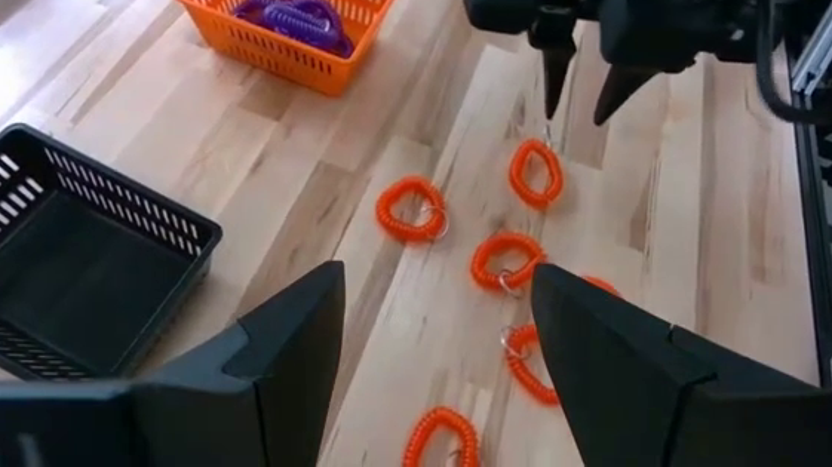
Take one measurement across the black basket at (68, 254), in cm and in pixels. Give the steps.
Physical size ≈ 11.8 cm
Edges: (0, 365), (101, 167)
Size in pixels = sqrt((101 - 0)^2 + (365 - 167)^2) = 222 px
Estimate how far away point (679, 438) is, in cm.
6.1
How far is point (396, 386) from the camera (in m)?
0.305
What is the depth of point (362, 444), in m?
0.286
